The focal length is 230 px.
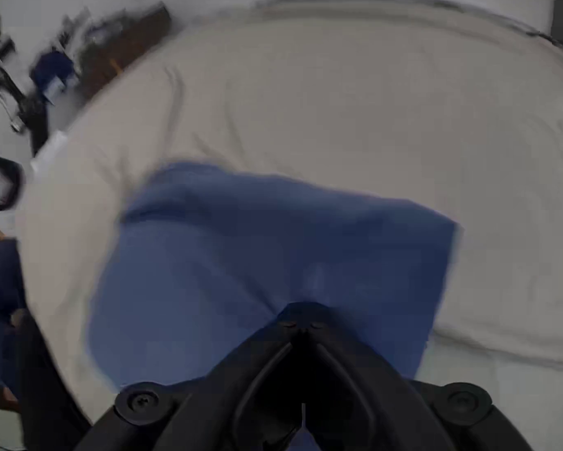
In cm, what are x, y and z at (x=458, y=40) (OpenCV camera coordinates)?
(24.7, -26.2, 19.1)

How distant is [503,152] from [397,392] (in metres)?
0.196

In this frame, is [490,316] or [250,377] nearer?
[250,377]

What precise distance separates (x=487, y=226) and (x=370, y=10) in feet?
1.285

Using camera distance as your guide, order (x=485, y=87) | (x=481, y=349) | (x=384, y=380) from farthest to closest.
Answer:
(x=485, y=87)
(x=481, y=349)
(x=384, y=380)

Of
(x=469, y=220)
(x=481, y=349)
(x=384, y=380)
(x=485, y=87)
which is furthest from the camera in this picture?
(x=485, y=87)

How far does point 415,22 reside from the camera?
8.77 inches

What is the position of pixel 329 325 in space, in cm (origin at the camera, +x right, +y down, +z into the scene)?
(1.9, 4.1, 9.0)

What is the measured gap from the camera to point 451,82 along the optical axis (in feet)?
0.529

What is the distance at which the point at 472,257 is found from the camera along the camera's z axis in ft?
0.360

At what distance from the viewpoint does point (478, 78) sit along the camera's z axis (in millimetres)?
158

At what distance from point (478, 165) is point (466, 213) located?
0.149 feet

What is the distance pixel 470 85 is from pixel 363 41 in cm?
14.2

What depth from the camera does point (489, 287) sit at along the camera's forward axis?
0.099 m

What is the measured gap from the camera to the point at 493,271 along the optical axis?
0.333ft

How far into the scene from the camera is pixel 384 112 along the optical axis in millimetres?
165

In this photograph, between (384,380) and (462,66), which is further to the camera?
(462,66)

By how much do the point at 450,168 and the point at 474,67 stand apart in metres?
0.180

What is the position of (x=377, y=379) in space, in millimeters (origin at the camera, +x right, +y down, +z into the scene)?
(27, 46, 55)

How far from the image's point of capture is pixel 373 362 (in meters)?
0.063

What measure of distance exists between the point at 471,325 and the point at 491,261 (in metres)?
0.043

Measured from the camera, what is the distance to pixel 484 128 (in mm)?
135

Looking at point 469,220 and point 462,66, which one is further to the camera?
point 462,66
